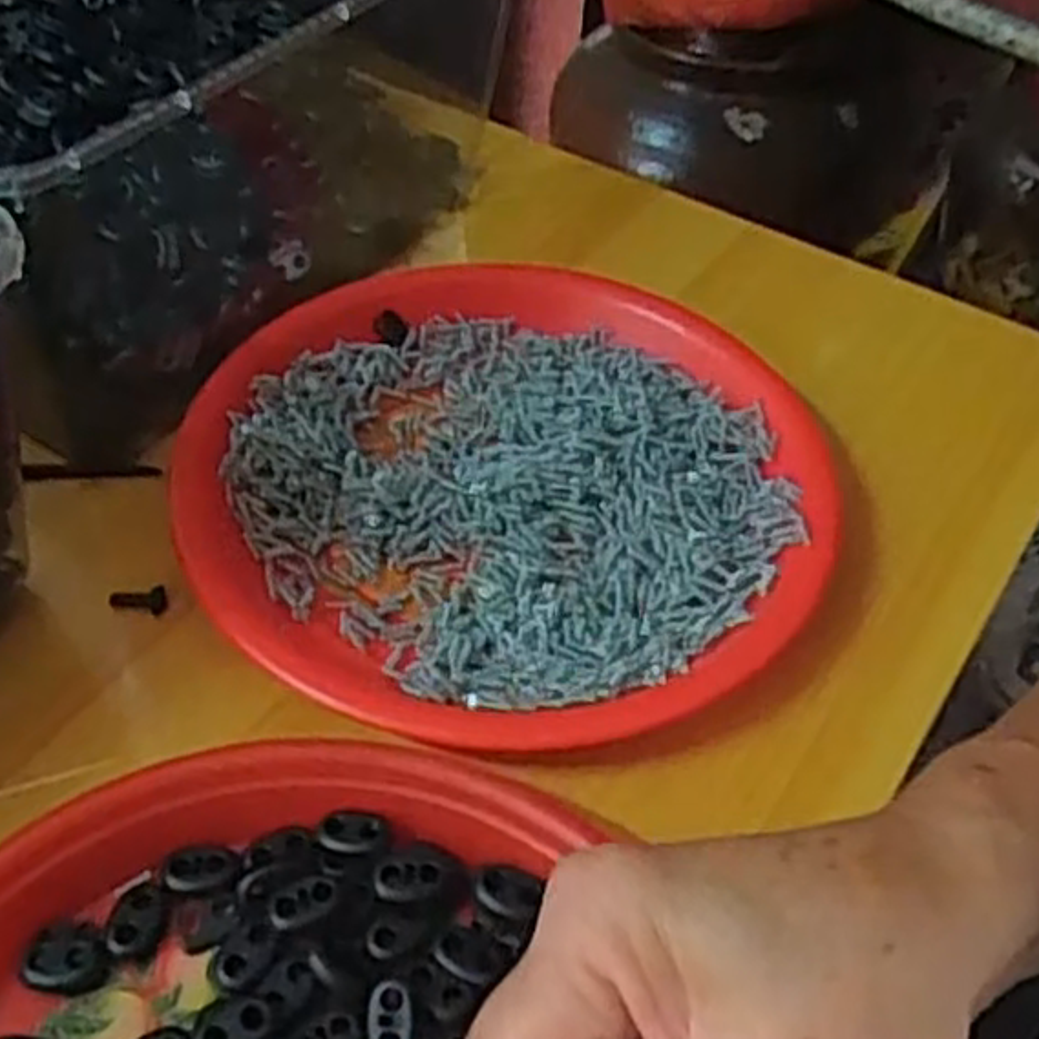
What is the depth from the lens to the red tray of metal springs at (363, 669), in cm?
44.3
